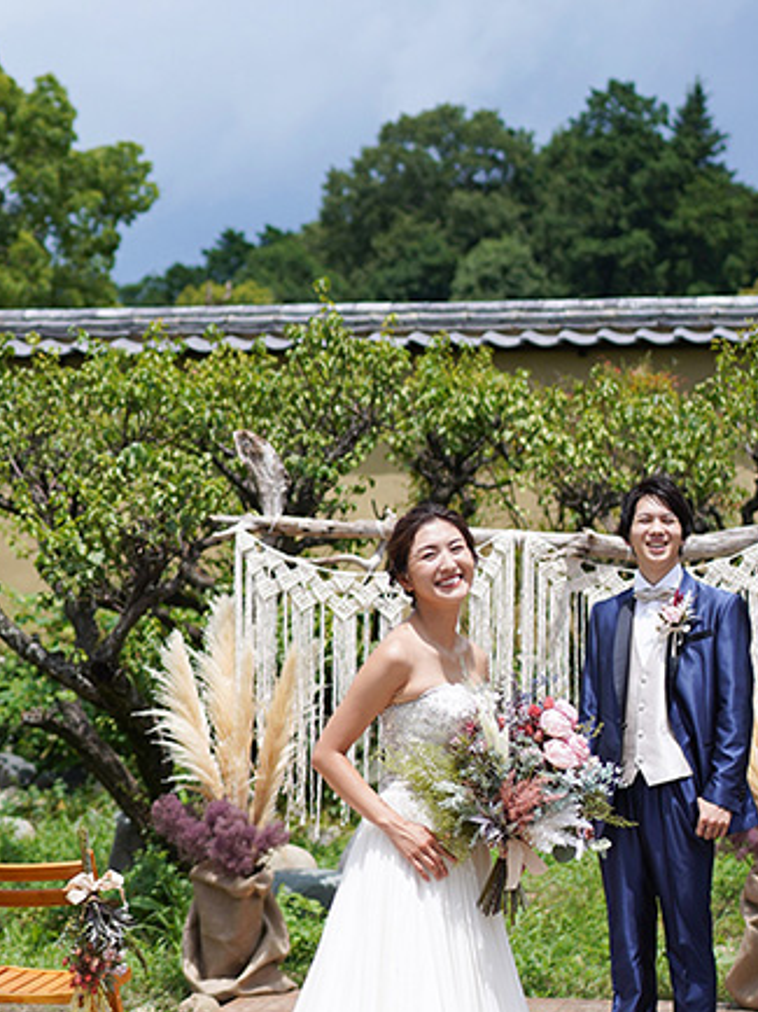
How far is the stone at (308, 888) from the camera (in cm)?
874.2
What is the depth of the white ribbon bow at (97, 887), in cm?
549.6
